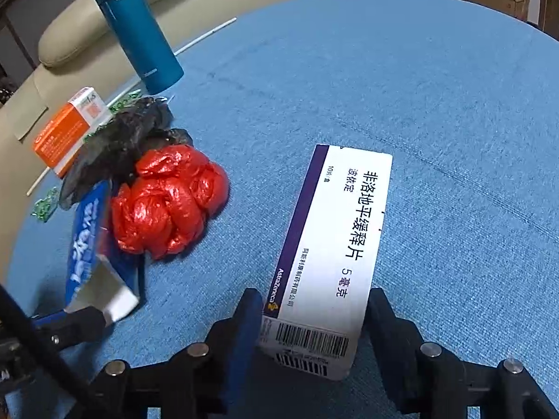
Ignore everything else; how wide is the long white medicine box at (339, 235) (millimetres)?
=> 43
what depth is the toothpaste box at (85, 245) at
(in millimetres)
=> 136
How far back from the lens is the blue table at (470, 123) (millimetres)?
=> 179
Can you tell how far the long white medicine box at (339, 235) is from the camera (millimetres)?
=> 132
